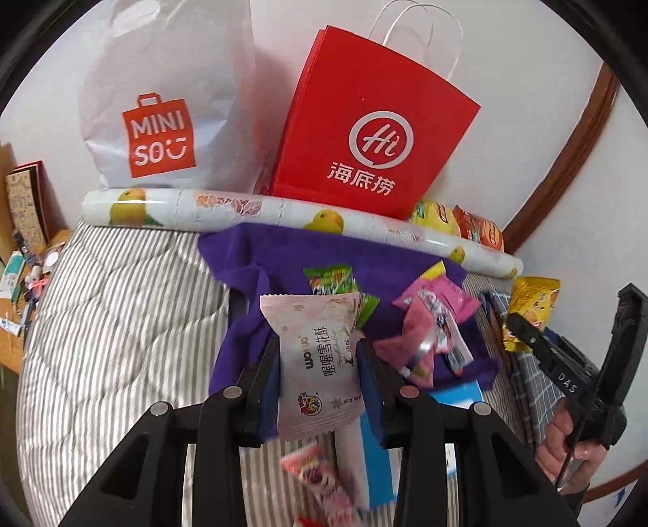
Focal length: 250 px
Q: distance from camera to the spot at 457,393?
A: The depth is 19.9 cm.
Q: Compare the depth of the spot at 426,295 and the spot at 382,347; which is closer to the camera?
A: The spot at 382,347 is closest.
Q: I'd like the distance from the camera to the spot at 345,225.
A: Its depth is about 30.8 cm.
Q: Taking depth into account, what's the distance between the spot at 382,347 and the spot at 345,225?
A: roughly 15.6 cm
